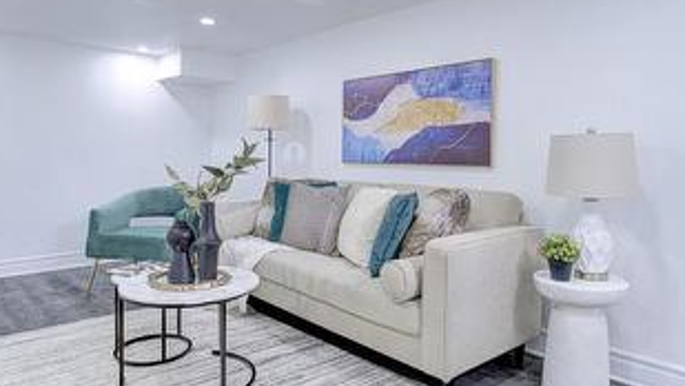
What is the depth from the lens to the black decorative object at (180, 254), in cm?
229.3
